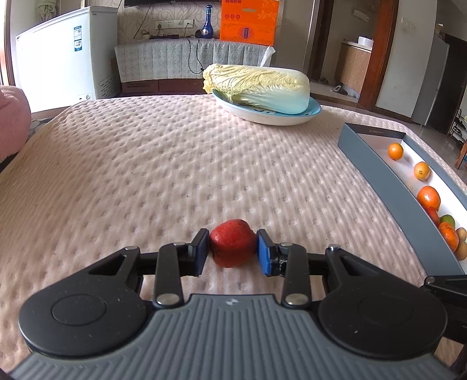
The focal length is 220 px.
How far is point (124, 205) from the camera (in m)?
0.19
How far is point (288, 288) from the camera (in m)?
0.07
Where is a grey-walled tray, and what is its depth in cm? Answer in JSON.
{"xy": [379, 181], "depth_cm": 22.7}
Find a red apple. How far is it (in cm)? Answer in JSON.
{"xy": [231, 243], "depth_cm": 13.3}
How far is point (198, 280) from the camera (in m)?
0.14
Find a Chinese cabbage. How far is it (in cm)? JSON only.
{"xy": [259, 85], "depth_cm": 33.8}
